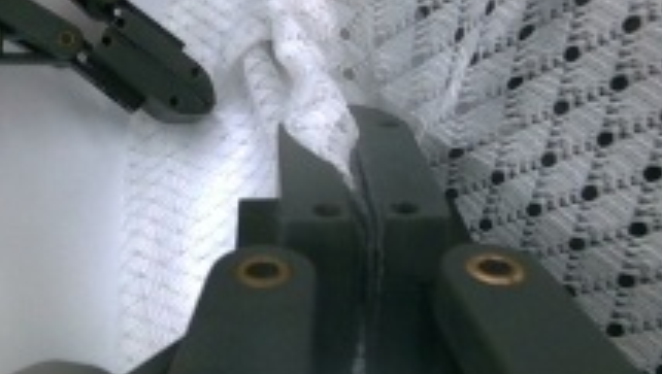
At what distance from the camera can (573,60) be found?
0.096 m

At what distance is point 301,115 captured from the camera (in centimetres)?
10.1

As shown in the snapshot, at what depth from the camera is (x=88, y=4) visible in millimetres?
210

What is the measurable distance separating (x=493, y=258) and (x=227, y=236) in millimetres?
137

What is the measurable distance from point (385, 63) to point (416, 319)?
1.99 inches

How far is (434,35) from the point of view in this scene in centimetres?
10.8

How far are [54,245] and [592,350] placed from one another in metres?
0.197

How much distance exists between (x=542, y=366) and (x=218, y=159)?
0.168 m

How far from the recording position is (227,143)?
0.219 m

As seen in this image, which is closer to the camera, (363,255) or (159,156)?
(363,255)

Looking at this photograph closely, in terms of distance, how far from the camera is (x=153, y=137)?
0.754 ft

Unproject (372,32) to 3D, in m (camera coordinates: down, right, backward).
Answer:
(-0.027, 0.007, -0.115)

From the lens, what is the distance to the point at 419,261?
0.266 feet

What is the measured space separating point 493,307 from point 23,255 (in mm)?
195

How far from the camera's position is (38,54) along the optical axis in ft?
0.648

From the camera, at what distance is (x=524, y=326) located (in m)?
0.065

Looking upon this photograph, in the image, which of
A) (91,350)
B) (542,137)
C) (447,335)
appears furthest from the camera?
(91,350)

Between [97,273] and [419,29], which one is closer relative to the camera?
[419,29]

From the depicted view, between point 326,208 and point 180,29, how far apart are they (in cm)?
18.4

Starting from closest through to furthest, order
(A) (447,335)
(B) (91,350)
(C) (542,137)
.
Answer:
1. (A) (447,335)
2. (C) (542,137)
3. (B) (91,350)

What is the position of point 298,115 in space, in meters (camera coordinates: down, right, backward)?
(-0.011, -0.005, -0.101)

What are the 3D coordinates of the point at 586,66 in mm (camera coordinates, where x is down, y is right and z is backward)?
(-17, 35, -95)
